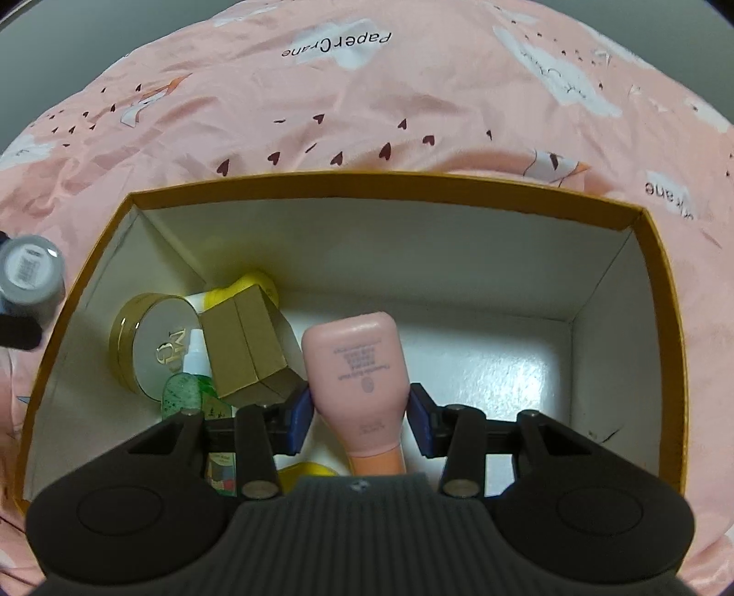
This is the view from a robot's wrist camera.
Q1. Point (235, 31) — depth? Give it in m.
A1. 0.425 m

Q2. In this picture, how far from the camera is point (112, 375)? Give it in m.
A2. 0.183 m

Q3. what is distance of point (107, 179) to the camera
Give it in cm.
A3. 28.1 cm

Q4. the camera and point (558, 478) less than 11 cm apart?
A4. yes

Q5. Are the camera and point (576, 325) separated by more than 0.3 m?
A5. no

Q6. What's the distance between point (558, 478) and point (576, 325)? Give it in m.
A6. 0.175 m

